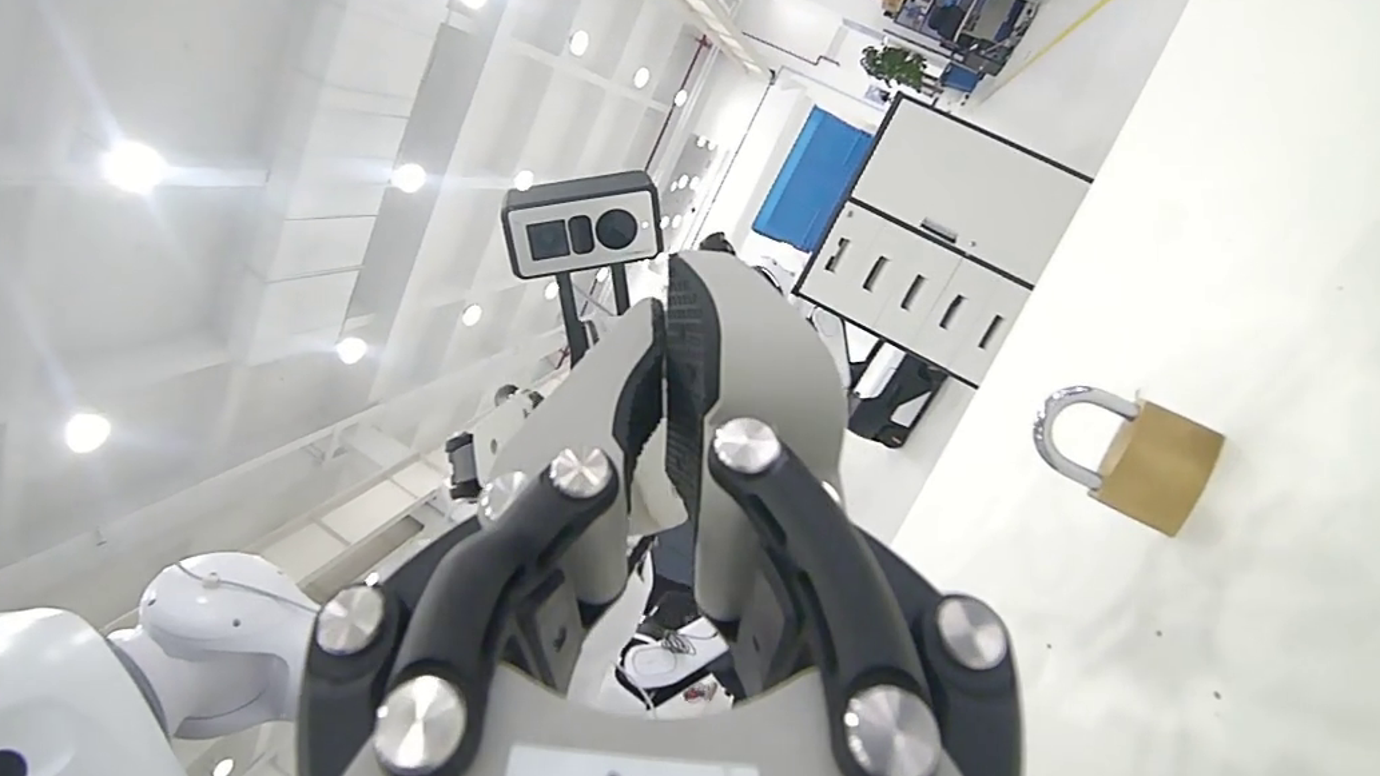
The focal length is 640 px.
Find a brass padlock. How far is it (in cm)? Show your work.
Position in the image: (1152, 464)
Endpoints: (1098, 501), (1145, 399)
Size in the image = sqrt((1145 - 1098)**2 + (501 - 399)**2) = 112 px
Physical size ~ 4.8 cm
Depth = focal length * physical size / size in the image = 640 * 4.8 / 112 = 27.4 cm
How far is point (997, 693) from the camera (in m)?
0.077
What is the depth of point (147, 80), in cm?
298.3
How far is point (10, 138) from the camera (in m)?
2.631
